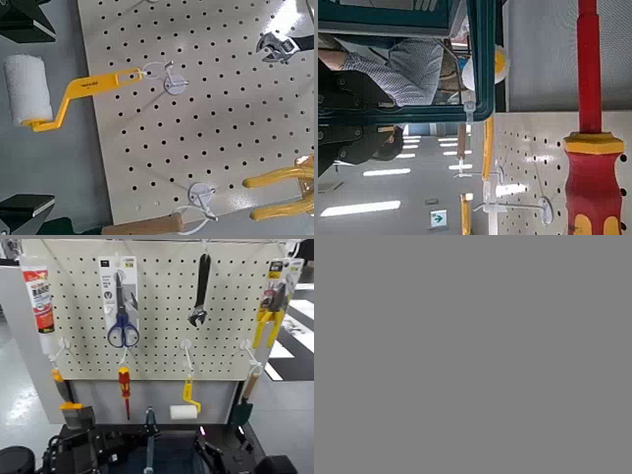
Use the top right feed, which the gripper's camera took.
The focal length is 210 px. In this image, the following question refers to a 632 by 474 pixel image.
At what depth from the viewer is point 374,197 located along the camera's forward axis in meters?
3.318

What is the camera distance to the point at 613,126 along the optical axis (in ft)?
0.597

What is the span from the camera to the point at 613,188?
9.0 cm

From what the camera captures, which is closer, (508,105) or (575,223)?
(575,223)

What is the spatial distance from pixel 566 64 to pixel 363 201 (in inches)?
147.45

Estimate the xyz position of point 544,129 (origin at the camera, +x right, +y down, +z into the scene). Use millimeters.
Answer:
(94, 17, 289)

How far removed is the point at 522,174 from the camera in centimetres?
35.6

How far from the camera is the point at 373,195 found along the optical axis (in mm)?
3343

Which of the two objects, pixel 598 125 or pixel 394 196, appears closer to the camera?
pixel 598 125

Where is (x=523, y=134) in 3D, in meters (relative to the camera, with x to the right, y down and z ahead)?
(0.080, 0.028, 0.350)

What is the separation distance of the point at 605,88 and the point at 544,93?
12.1cm

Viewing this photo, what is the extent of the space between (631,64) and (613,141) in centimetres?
14.9

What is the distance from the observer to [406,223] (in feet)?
9.919

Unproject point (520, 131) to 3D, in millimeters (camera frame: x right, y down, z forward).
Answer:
(78, 24, 360)

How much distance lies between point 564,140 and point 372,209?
3684 mm

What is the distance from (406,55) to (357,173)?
128.39 inches

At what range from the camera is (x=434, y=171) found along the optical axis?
387.7cm

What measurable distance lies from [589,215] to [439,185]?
3773mm

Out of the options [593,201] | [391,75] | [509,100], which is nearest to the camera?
[593,201]

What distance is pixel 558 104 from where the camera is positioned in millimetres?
307

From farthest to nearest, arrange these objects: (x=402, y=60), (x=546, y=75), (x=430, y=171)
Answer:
(x=430, y=171), (x=402, y=60), (x=546, y=75)

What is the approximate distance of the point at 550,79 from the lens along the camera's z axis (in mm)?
325

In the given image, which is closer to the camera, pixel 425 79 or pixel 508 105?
pixel 508 105
